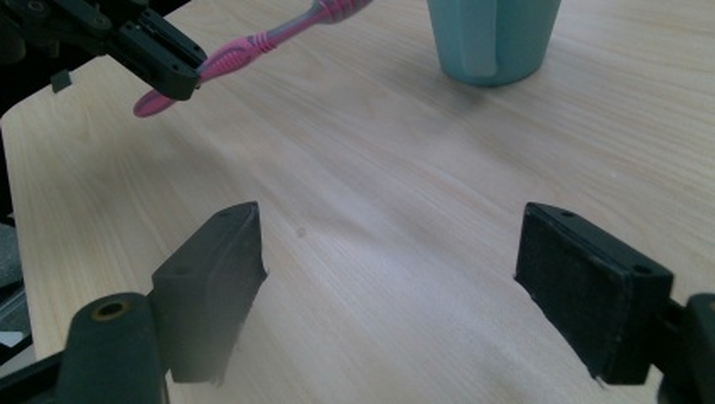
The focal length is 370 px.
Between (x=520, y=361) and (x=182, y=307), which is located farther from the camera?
(x=520, y=361)

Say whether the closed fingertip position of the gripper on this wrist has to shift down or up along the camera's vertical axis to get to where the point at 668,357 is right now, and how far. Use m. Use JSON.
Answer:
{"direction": "down", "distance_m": 0.021}

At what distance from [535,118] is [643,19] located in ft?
0.379

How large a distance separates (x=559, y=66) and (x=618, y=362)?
21.8 centimetres

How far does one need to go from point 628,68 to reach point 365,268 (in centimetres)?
19.8

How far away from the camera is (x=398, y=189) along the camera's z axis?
20.6cm

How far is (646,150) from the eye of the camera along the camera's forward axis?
18.3 cm

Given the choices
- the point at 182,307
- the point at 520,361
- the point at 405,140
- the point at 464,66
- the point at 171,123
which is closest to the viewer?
the point at 182,307

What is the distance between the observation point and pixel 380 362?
154 millimetres

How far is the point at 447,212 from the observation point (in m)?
0.189

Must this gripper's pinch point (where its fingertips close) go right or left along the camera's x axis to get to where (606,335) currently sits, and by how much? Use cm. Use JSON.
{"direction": "right", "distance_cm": 3.9}

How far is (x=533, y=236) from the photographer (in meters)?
0.090

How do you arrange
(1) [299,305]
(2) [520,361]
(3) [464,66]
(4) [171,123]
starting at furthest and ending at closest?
(4) [171,123]
(3) [464,66]
(1) [299,305]
(2) [520,361]

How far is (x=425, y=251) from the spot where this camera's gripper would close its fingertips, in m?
0.074

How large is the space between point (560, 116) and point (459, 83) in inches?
2.69

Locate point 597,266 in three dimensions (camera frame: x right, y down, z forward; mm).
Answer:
(46, 13, 70)

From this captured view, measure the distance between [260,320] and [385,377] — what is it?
0.067 metres

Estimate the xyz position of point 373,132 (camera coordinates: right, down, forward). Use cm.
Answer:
(1.1, -4.5, 24.0)

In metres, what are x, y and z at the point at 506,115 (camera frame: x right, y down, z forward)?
(0.090, -0.052, 0.220)

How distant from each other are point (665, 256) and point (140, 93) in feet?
1.364

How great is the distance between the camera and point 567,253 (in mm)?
79

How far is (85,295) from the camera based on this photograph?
0.216 meters

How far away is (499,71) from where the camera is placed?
0.738ft

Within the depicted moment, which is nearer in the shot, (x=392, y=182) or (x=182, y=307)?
(x=182, y=307)

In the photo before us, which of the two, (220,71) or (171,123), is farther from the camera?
(171,123)

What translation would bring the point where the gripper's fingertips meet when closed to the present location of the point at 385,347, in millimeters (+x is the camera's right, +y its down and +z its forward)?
(3, 57, 45)

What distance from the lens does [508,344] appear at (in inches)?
5.79
